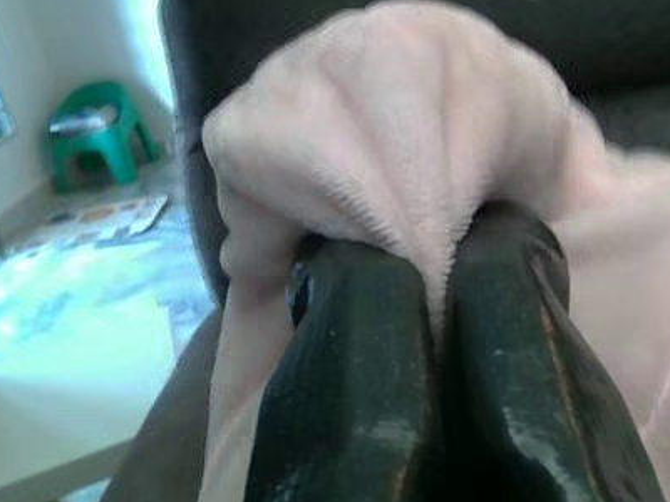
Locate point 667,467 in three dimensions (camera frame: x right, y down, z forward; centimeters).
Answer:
(4.6, 3.0, 9.4)

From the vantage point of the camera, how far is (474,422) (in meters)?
0.062

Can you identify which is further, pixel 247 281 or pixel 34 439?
pixel 34 439

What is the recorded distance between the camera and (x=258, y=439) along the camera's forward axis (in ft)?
0.215

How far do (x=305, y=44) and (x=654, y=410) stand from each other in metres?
0.075

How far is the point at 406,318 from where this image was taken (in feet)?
0.221

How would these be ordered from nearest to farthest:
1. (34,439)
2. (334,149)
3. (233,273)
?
(334,149)
(233,273)
(34,439)

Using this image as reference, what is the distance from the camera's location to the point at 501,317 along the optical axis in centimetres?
6.7

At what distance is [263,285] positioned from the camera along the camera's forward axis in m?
0.109

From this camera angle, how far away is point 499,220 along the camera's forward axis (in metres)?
0.089

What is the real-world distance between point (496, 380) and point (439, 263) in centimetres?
2.0

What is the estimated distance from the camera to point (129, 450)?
58.5 centimetres

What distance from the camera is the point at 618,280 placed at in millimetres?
108

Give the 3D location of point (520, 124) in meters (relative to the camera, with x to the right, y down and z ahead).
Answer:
(0.028, -0.020, 0.101)

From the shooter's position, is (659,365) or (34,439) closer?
(659,365)

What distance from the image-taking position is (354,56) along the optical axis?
94 millimetres

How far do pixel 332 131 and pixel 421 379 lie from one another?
0.127ft

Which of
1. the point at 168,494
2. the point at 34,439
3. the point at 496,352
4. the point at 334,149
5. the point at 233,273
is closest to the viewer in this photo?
the point at 496,352

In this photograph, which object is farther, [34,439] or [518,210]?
[34,439]

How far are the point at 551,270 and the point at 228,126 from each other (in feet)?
0.157

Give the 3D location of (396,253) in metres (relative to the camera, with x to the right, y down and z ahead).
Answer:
(0.007, 0.000, 0.079)

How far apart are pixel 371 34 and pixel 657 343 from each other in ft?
0.211
